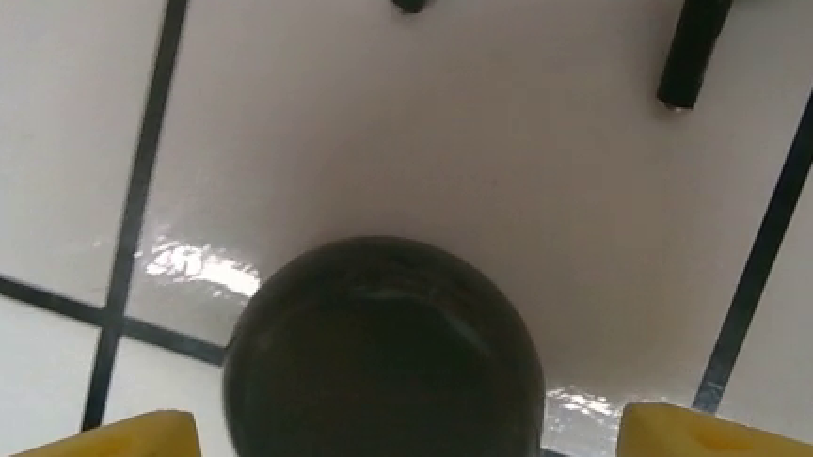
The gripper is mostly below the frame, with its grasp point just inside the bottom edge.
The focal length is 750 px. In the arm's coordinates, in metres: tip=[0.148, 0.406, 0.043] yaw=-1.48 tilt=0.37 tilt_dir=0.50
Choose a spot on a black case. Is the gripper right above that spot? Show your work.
Black case: at (381, 380)
Where the gripper would land: (421, 396)
Offset right in the image ≈ -0.006 m
Offset up in the image ≈ 0.003 m
Image right, in the arm's axes = (cos(yaw), sin(yaw)) = (cos(-1.48), sin(-1.48)) = (0.091, -0.996)
Image up, in the arm's axes = (-sin(yaw), cos(yaw)) = (0.996, 0.091)
Move = offset right · image right + offset up · image up = -0.006 · (0.091, -0.996) + 0.003 · (0.996, 0.091) = (0.002, 0.006) m
Goal = tip + move = (0.148, 0.406) + (0.002, 0.006) = (0.150, 0.412) m
Length of the move = √(0.002² + 0.006²) = 0.006 m
Lined up (within 0.02 m)? 0.006 < 0.02, so yes
